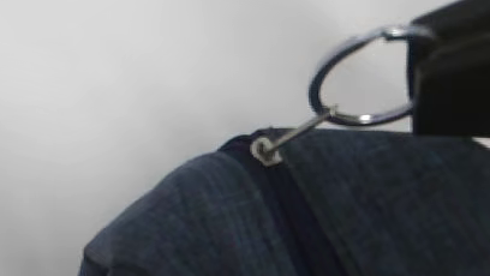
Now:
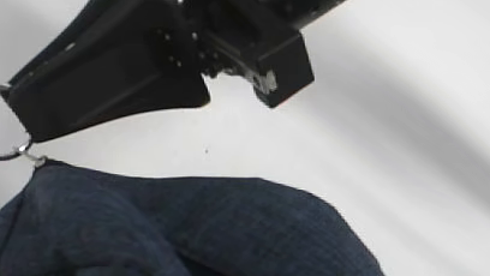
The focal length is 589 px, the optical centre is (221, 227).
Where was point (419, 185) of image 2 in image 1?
out of view
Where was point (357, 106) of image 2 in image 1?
out of view
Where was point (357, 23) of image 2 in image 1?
out of view
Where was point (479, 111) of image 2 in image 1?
out of view
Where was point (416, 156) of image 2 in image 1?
out of view
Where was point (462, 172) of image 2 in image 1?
out of view
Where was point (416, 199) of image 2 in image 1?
out of view
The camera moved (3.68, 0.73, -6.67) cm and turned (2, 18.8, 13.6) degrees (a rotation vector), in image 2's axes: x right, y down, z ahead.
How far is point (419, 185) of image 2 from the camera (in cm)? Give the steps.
In image 1: out of view, so can't triangulate
Depth by eye ≈ 48.2 cm
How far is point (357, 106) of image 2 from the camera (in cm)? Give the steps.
In image 1: out of view, so can't triangulate
Depth by eye ≈ 49.7 cm
